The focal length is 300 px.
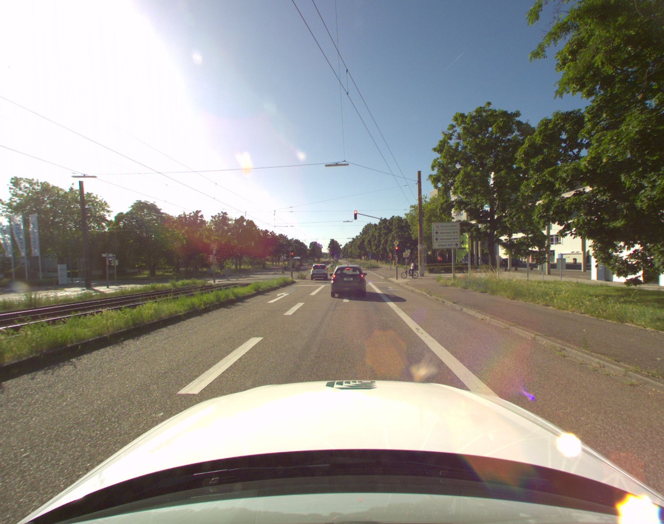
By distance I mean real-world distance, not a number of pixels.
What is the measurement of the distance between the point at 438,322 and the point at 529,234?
1792 cm

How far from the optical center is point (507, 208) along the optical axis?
66.8ft

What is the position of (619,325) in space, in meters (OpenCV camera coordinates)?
(6.44, 1.40, 6.46)

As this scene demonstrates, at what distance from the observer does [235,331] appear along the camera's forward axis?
23.4ft

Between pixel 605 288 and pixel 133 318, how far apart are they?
2678 centimetres

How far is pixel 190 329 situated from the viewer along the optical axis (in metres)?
7.50

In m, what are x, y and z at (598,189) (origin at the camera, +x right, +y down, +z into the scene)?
(7.01, -1.89, 7.65)

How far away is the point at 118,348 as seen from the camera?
19.2 ft

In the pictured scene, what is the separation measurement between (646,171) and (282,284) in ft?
63.1

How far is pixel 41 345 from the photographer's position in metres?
5.35

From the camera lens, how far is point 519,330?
648 cm

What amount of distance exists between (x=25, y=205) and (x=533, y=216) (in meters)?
74.1

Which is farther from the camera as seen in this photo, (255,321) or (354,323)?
(255,321)

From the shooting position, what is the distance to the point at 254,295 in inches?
615

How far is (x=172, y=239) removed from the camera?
5146cm

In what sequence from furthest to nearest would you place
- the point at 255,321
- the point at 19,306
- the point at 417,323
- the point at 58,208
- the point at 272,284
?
the point at 58,208, the point at 272,284, the point at 19,306, the point at 255,321, the point at 417,323

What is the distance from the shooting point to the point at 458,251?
200ft

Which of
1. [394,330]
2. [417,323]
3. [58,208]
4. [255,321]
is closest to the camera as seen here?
[394,330]

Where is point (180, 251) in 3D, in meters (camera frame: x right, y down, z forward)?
(-25.32, -1.65, 52.37)

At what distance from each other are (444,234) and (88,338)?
19213 mm

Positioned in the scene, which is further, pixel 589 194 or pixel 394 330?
pixel 589 194

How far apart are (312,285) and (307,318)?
14.5 m

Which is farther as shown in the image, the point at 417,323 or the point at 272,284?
the point at 272,284
